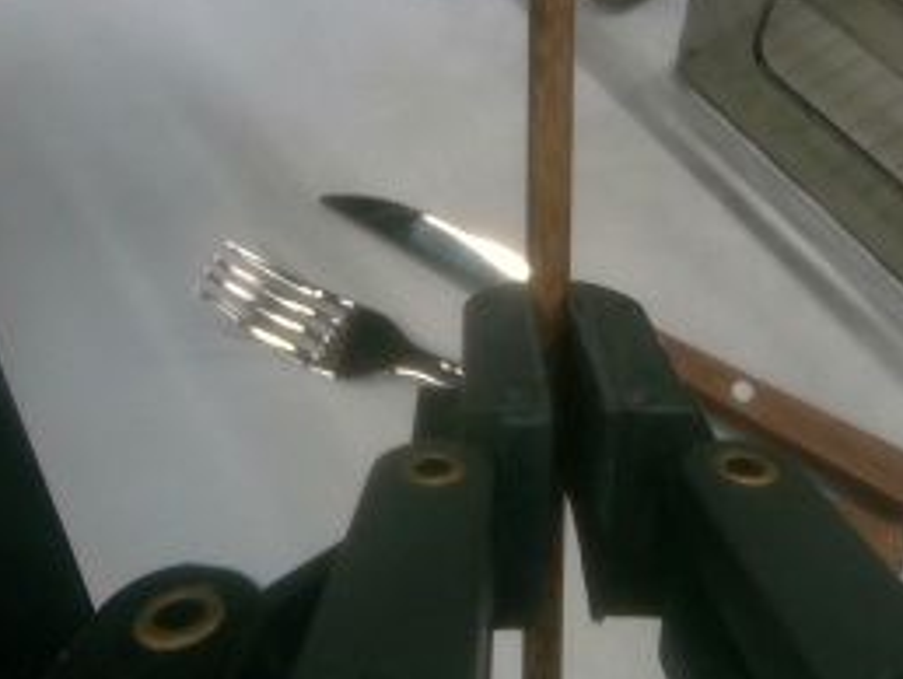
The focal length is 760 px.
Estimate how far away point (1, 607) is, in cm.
23.6
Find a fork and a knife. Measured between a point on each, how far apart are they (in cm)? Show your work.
Fork: at (341, 337), depth ~ 22.7 cm
Knife: at (852, 456), depth ~ 19.6 cm
Gap across the image ~ 14.1 cm
Depth gap = 22.7 - 19.6 = 3.1 cm
Total distance = sqrt(gap across the image**2 + depth gap**2) = sqrt(14.1**2 + 3.1**2) = 14.4 cm
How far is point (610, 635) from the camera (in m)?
0.19
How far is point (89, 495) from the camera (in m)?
0.21
